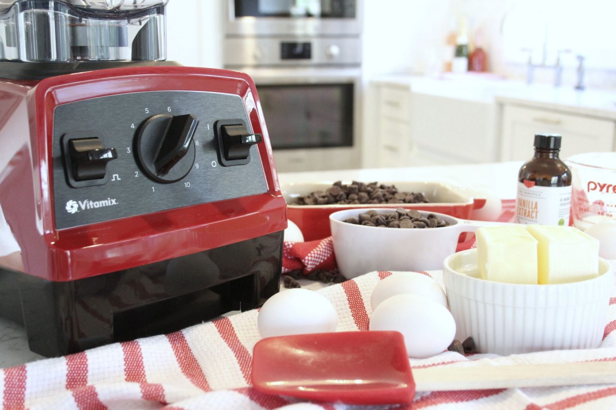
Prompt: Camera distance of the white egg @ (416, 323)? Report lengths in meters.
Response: Around 0.68m.

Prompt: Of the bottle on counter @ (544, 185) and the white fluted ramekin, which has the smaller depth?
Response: The white fluted ramekin.

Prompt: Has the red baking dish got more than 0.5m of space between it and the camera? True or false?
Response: True.

